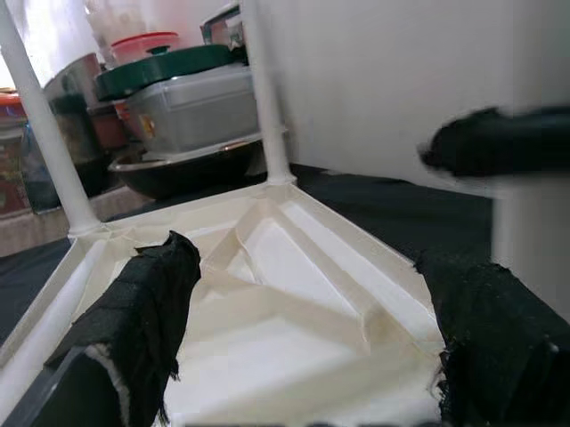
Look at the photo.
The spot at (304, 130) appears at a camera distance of 78.4 cm.
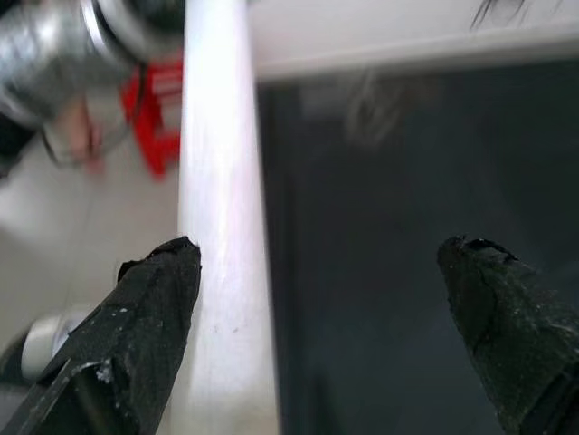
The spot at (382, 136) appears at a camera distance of 34.3 cm.
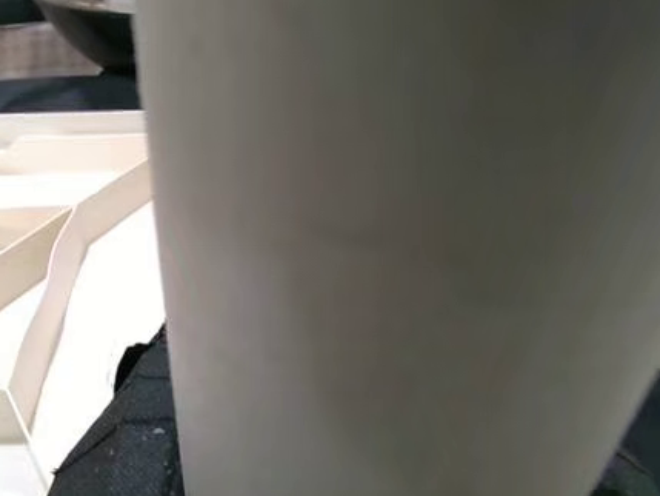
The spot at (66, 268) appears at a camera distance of 27.0 cm.
